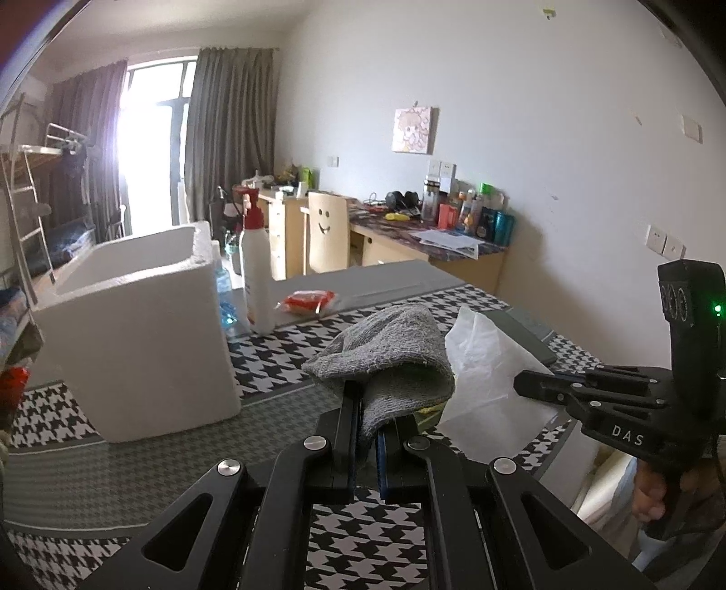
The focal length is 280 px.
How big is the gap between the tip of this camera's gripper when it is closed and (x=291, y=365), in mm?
225

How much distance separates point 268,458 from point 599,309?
1238 mm

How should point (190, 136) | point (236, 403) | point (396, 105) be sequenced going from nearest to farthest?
point (236, 403)
point (396, 105)
point (190, 136)

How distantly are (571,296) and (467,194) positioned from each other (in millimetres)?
677

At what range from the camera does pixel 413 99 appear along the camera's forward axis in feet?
4.224

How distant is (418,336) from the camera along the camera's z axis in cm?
10.3

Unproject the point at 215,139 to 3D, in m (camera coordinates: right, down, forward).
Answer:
(-1.877, -2.233, 2.634)

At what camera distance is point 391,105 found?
4.694ft

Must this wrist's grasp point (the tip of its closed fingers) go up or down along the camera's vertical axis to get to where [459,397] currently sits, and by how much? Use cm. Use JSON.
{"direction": "down", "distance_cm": 2.6}

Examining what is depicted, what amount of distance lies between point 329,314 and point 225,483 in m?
0.395

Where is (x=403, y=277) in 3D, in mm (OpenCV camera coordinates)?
(89, -88, 628)

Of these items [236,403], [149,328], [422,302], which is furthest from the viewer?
[422,302]

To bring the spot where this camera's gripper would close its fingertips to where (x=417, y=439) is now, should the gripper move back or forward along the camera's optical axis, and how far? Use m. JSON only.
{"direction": "back", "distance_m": 0.045}

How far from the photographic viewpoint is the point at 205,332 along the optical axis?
0.637 feet

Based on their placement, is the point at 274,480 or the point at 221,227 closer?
the point at 274,480

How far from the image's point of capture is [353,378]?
109mm

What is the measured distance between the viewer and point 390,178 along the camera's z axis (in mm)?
1654

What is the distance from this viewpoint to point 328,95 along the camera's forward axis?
6.279 ft

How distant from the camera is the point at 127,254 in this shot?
0.238m

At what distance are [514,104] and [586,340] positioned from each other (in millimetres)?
1106

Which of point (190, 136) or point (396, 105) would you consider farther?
point (190, 136)

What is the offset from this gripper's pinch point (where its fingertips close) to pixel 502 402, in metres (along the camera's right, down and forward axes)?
(0.099, 0.027, 0.045)

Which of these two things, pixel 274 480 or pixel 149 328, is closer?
pixel 274 480

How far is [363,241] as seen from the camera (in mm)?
1184

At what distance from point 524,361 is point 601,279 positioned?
106.6 centimetres

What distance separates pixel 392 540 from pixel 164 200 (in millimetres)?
4058

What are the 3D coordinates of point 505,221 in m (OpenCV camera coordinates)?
(0.622, -0.418, 1.070)
